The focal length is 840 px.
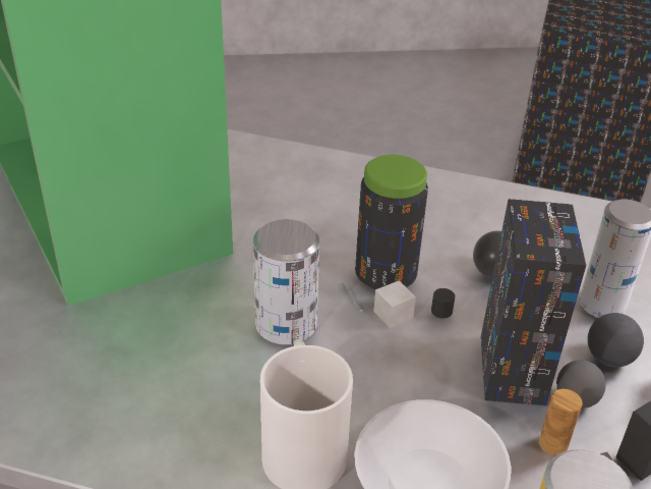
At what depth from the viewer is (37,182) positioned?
1093 millimetres

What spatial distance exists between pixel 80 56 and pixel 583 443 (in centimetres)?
59.4

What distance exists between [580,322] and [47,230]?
63.0 centimetres

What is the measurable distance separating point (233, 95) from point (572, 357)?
2086mm

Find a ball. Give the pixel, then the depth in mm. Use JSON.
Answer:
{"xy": [583, 381], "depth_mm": 802}

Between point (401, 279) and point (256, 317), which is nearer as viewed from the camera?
point (256, 317)

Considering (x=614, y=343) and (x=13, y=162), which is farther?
(x=13, y=162)

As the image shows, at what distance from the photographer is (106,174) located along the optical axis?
2.824ft

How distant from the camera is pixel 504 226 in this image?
806mm

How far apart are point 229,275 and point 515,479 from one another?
399mm

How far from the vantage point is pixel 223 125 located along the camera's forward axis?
35.35 inches

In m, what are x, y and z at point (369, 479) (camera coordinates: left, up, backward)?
(-0.039, -0.205, -0.735)

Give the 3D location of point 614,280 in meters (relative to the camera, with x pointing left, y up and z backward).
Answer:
(-0.312, -0.039, -0.895)

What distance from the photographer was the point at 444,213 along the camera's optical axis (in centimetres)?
108.7

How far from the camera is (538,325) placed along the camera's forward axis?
76.7cm

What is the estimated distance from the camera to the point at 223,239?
988 millimetres

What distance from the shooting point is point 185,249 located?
96.7 centimetres

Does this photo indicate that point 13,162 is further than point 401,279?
Yes
